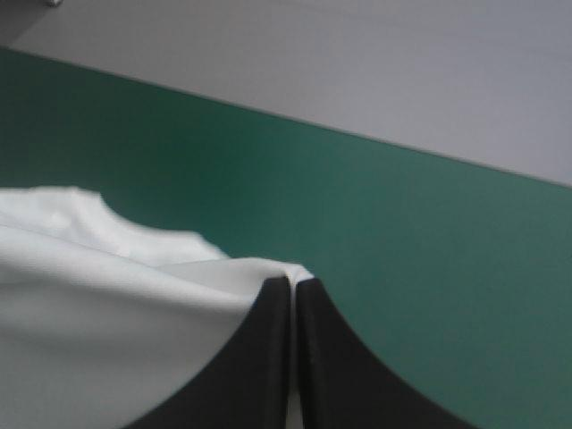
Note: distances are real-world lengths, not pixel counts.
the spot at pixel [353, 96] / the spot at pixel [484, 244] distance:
1424 millimeters
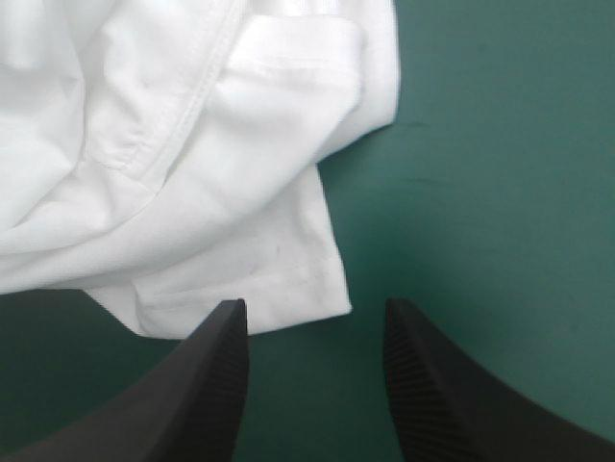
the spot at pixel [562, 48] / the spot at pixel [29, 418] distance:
261 millimeters
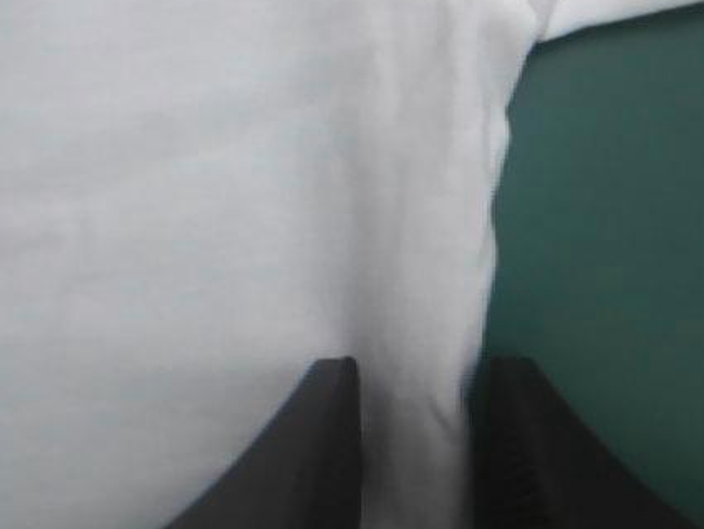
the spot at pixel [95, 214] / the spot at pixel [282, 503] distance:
74 millimeters
